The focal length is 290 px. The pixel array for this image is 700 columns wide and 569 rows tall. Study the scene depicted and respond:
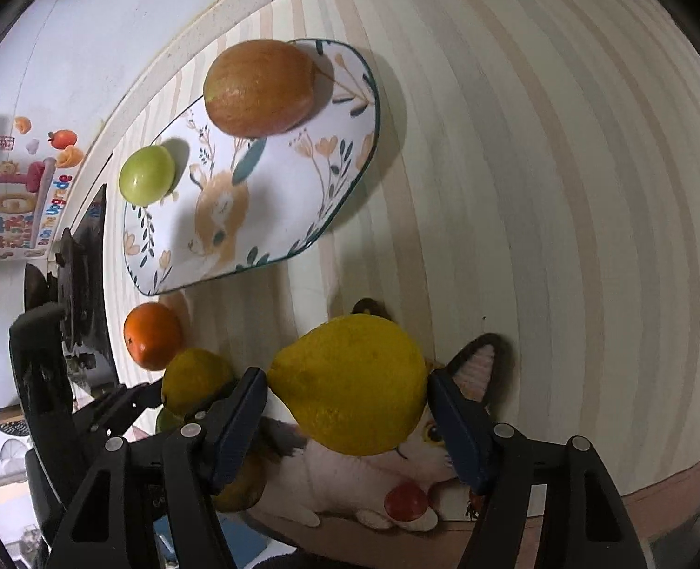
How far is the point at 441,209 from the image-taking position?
0.451 feet

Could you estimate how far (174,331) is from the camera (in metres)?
0.213

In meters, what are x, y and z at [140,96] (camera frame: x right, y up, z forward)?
(-0.294, 0.273, 0.259)

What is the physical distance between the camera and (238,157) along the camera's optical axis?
185mm

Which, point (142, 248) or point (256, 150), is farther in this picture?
point (142, 248)

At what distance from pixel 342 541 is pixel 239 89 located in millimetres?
320

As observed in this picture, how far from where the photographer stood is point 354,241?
0.157 meters

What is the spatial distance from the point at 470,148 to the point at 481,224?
0.042 m

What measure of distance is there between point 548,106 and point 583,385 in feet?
0.496

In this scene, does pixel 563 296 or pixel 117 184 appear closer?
pixel 563 296

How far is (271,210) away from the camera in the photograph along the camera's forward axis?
0.556 ft

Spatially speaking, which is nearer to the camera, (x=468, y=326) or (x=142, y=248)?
(x=468, y=326)

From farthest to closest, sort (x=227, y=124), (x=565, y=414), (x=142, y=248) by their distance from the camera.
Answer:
1. (x=142, y=248)
2. (x=227, y=124)
3. (x=565, y=414)

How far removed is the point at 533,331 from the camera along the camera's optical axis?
0.119 m

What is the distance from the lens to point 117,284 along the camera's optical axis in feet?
0.993

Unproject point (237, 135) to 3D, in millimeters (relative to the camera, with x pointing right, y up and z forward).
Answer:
(-66, 89, 145)

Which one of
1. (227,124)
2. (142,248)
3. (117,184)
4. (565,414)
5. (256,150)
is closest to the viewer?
(565,414)

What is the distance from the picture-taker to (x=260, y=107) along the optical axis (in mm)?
124

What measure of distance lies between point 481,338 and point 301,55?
0.581 feet

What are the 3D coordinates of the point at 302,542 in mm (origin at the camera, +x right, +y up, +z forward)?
(-43, -239, 184)

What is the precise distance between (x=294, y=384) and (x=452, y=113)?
0.509 feet

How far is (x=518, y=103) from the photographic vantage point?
11.5 centimetres

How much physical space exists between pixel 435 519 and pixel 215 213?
0.876 ft
